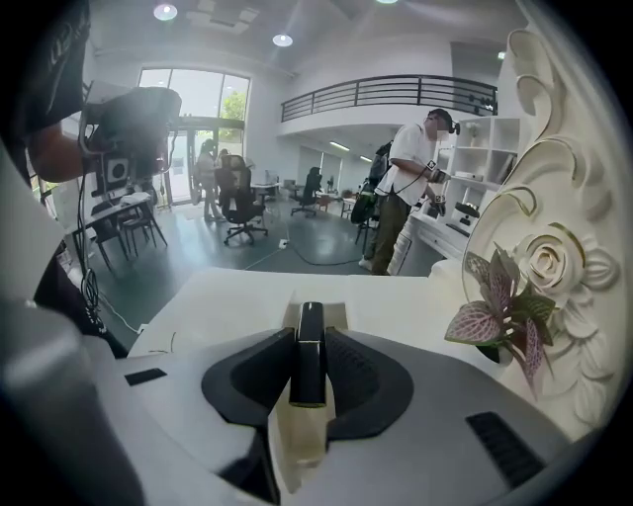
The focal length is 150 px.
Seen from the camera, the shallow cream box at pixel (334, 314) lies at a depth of 0.16 m.
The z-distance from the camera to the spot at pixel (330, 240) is 2.52 m.
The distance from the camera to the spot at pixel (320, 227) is 3.02 m.
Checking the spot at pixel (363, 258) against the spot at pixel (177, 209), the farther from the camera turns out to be the spot at pixel (177, 209).
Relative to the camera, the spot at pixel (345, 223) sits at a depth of 3.45 m.
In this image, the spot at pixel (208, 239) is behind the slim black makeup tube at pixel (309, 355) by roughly 2.02 m.
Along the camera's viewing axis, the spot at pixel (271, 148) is 4.25 m out.
